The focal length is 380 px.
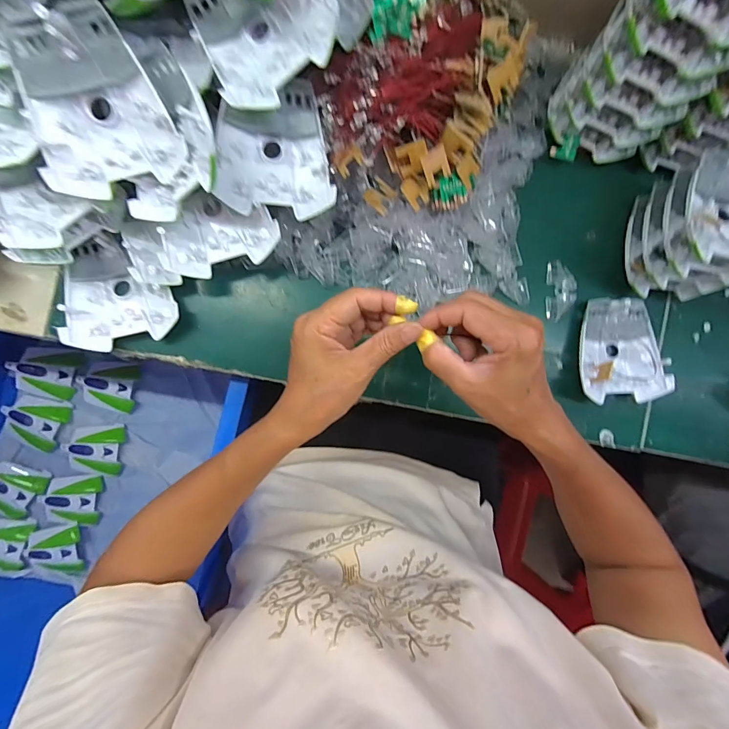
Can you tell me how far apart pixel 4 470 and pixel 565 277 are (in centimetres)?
95.9

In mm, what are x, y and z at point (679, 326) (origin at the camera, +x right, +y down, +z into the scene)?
(364, -44, 441)

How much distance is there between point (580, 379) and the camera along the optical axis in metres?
0.407

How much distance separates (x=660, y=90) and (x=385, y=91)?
0.255 meters

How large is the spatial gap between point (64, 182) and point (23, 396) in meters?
0.585

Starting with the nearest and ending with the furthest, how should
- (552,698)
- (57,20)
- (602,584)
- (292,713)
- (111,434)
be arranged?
(292,713) → (552,698) → (57,20) → (602,584) → (111,434)

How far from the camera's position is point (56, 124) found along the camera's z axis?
27.8 cm

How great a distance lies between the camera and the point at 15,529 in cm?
70.1

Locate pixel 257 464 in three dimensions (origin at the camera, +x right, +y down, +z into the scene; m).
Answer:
(-0.079, 0.074, 0.282)

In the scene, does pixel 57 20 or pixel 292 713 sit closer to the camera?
pixel 292 713

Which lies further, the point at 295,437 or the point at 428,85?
the point at 428,85

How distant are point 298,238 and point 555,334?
11.72 inches

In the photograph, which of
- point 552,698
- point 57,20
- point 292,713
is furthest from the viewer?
point 57,20

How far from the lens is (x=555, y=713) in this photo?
214 mm

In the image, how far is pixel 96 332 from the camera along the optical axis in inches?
14.07

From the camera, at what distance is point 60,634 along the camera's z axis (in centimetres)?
25.8

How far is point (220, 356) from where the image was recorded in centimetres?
38.9

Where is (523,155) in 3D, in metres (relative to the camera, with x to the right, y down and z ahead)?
(0.166, -0.219, 0.400)

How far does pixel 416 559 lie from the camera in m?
0.340

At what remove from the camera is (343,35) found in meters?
0.323

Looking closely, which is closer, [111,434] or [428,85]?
[428,85]

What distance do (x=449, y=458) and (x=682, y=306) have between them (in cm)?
72.8
